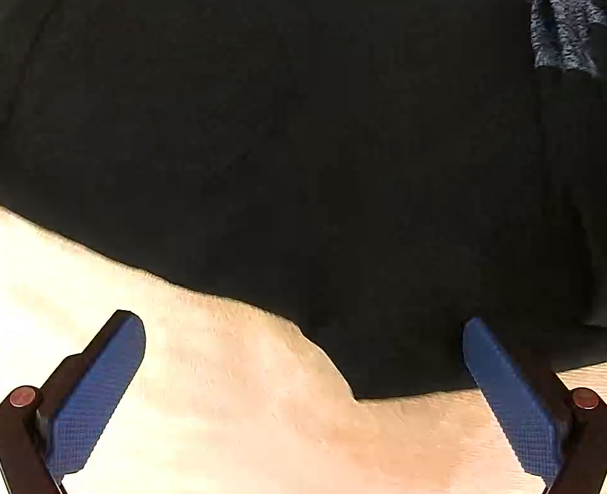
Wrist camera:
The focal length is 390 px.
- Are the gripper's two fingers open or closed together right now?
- The two fingers are open, with a wide gap between them.
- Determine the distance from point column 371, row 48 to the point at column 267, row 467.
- around 201 mm
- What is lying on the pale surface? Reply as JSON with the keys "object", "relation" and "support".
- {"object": "black cloth", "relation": "on", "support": "pale surface"}
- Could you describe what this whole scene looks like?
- A large piece of black fabric covers most of the view, spread over a pale, tan-toned surface. A patch of speckled grey-blue material shows in the top right corner. Two gripper fingers with blue textured pads reach in from the bottom corners.
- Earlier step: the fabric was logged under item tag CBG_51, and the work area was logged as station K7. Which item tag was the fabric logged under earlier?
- CBG_51
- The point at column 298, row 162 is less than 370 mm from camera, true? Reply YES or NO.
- YES
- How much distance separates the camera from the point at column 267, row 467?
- around 163 mm
